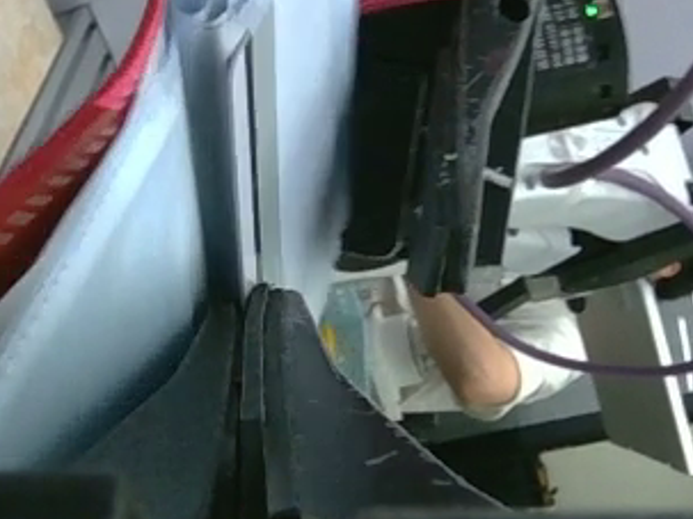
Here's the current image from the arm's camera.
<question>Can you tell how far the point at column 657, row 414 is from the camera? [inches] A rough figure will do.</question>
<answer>44 in.</answer>
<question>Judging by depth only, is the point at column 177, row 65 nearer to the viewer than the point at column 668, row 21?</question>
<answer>Yes.</answer>
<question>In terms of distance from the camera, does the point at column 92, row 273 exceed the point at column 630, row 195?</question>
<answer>No.</answer>
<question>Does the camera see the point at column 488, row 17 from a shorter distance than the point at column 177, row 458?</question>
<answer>No.</answer>
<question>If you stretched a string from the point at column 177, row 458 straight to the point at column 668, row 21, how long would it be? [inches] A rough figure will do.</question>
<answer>30 in.</answer>
